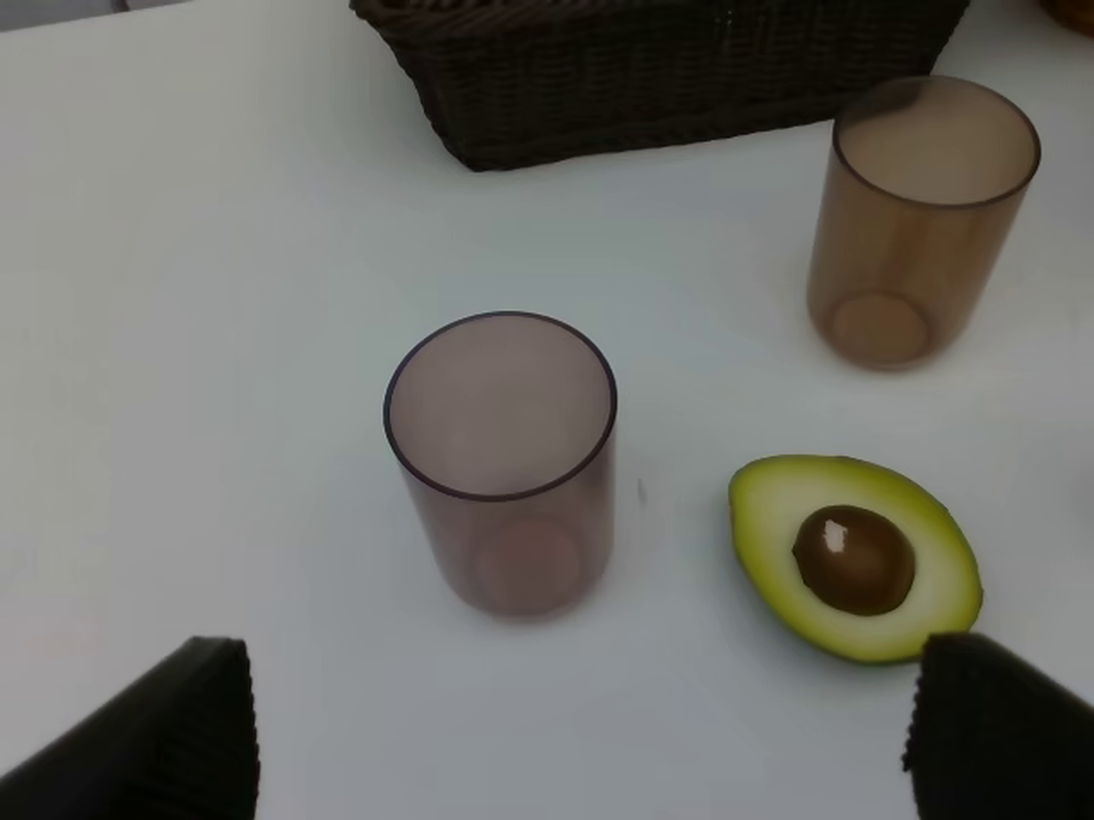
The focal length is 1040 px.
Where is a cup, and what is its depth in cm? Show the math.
Pixel: (499, 405)
Endpoints: (500, 313), (500, 614)
Span in the image = 614 - 313 = 301 px
Physical span ≈ 10.9 cm
Depth = focal length × physical span / span in the image = 1040 × 10.9 / 301 = 37.7 cm
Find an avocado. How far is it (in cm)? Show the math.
Pixel: (864, 564)
Endpoints: (739, 559), (975, 559)
Span in the image = 975 - 739 = 236 px
Physical span ≈ 7.6 cm
Depth = focal length × physical span / span in the image = 1040 × 7.6 / 236 = 33.5 cm
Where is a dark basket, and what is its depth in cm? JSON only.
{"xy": [525, 81], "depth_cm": 46.9}
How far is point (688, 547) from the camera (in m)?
0.397
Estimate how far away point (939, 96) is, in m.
0.387
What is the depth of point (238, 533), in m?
0.411
